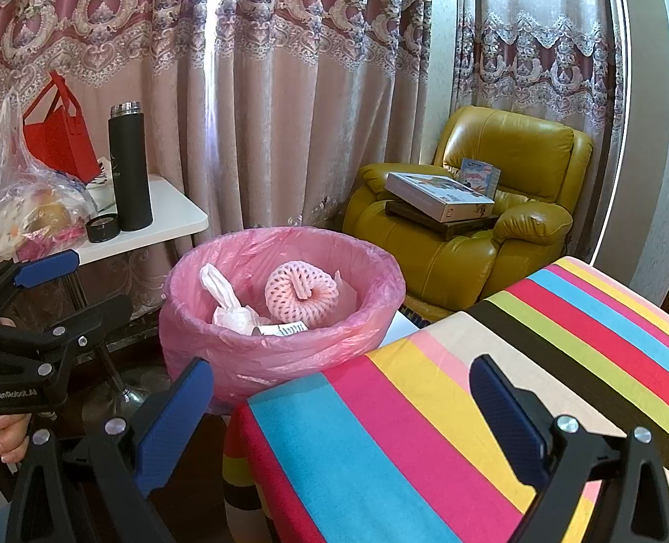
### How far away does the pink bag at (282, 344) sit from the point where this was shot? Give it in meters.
0.232 meters.

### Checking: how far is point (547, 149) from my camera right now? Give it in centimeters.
113.4 centimeters.

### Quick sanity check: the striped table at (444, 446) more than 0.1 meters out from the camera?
Yes.

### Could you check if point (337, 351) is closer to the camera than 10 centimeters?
No.

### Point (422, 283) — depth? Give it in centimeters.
105.5 centimeters.

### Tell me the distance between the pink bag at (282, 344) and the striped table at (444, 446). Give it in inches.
5.6 inches.

